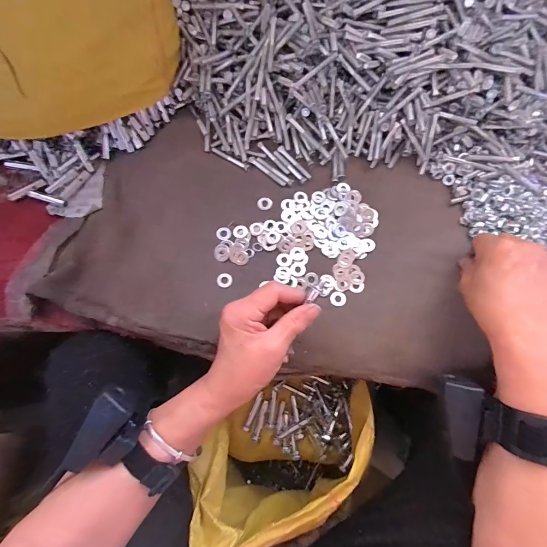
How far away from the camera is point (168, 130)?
0.410 m

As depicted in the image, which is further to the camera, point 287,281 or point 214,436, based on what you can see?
point 214,436

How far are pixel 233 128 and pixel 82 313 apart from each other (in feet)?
0.932

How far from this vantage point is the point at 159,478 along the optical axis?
263 millimetres

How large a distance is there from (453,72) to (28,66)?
454mm

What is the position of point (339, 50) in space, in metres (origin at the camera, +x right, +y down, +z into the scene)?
(0.076, -0.259, 0.360)

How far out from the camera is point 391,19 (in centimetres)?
35.7

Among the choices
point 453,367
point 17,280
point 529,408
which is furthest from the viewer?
point 17,280

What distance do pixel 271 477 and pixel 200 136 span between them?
58.0cm

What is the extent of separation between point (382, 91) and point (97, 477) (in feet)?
1.653

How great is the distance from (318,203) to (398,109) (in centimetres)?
14.6

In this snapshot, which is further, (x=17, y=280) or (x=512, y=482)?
(x=17, y=280)

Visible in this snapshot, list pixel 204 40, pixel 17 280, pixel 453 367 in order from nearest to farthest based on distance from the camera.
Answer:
pixel 453 367 < pixel 17 280 < pixel 204 40

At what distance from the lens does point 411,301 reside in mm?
342

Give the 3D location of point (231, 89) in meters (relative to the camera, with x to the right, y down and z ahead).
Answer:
(-0.053, -0.229, 0.386)

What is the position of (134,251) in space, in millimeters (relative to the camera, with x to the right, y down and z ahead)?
(-160, -25, 357)

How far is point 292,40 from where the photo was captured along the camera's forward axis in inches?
14.41

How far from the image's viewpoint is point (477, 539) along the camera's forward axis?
0.276 meters

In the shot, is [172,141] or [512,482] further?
[172,141]

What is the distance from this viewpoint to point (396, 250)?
0.360 m

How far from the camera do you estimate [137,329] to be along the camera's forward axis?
342 mm

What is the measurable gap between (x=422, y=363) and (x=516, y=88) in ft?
1.095

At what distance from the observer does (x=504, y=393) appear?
0.864ft
